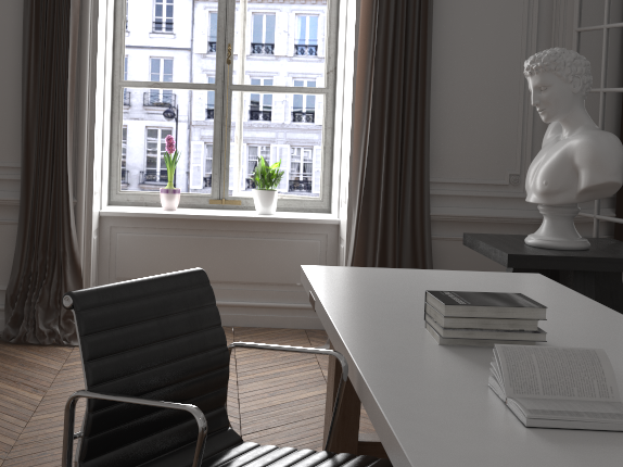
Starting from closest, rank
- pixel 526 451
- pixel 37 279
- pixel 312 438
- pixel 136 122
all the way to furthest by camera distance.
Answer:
pixel 526 451 → pixel 312 438 → pixel 37 279 → pixel 136 122

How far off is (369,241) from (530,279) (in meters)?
2.00

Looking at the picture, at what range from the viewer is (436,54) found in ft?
18.3

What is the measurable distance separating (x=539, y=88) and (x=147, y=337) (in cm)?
290

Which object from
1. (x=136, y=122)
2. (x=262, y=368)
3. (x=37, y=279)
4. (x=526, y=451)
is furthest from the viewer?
(x=136, y=122)

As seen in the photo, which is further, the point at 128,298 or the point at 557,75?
the point at 557,75

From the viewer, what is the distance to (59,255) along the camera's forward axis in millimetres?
5347

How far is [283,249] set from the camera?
5977 mm

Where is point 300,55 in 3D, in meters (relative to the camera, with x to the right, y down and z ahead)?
(-0.10, -1.67, 8.98)

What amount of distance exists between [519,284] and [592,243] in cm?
146

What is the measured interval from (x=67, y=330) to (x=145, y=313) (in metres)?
3.38

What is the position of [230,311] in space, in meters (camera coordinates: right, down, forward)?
(-0.50, 0.48, 5.98)

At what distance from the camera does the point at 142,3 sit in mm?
8752

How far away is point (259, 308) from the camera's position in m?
5.99

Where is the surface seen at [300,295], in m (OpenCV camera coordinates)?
(-0.07, 0.38, 6.02)

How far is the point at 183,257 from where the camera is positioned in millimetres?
5923

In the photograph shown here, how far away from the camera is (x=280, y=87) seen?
6.16 metres

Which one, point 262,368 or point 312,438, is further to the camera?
point 262,368

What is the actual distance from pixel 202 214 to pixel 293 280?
70 cm

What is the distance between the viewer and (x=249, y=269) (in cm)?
597

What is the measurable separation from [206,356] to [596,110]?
11.7ft

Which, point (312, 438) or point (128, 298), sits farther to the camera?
point (312, 438)

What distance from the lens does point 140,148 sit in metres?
8.92
